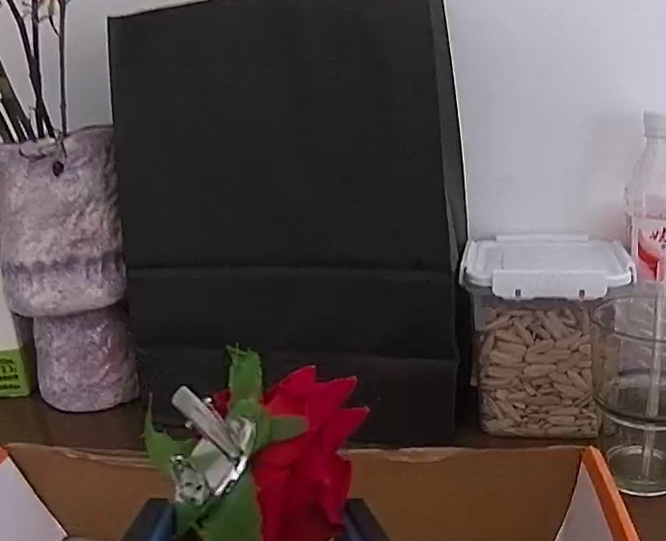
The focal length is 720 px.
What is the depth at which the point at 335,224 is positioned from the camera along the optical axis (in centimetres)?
48.9

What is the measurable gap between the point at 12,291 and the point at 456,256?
0.364m

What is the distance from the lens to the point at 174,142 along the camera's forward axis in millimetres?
512

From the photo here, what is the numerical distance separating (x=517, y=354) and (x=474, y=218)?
138 mm

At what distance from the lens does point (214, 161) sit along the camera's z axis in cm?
50.7

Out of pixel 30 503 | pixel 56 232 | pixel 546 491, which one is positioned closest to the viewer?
pixel 546 491

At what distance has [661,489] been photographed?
1.326 ft

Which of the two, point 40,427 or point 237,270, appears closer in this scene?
point 237,270

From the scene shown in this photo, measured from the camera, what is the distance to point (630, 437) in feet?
1.348

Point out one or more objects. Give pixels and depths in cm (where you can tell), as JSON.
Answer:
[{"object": "glass", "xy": [655, 394]}, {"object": "red fabric flower hair clip", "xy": [255, 500], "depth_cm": 12.1}, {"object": "seed jar", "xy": [540, 335], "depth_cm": 47.0}, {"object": "cardboard box", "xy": [448, 480], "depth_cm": 34.8}]

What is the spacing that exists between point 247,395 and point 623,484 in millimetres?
355

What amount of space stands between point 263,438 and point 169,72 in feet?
1.405

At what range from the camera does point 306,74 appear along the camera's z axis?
1.548 feet

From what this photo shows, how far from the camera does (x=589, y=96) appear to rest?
0.525 m

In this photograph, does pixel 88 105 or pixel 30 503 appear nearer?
pixel 30 503

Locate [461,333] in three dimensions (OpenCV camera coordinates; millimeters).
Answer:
(89, 43, 492)

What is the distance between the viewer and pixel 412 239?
471 millimetres

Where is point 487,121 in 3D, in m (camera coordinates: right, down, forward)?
(0.123, -0.119, 0.553)
